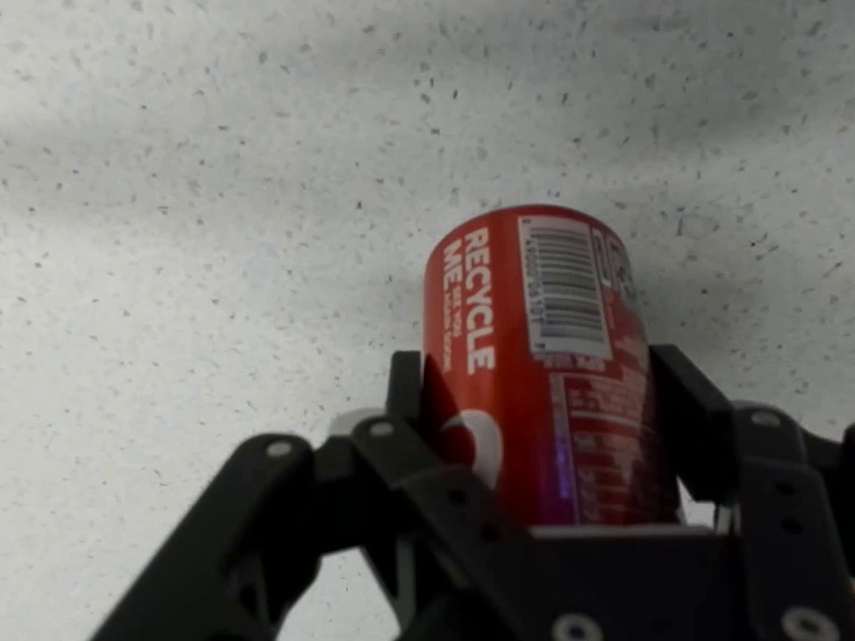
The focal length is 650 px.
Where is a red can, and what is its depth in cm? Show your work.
Pixel: (538, 355)
Endpoints: (427, 395), (648, 353)
Size in pixels = sqrt((648 - 427)**2 + (395 - 353)**2) = 225 px
True size ~ 5.2 cm
Distance = focal length * true size / size in pixels = 650 * 5.2 / 225 = 15.0 cm
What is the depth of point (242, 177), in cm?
20.3
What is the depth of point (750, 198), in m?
0.194
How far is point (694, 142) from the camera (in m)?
0.185
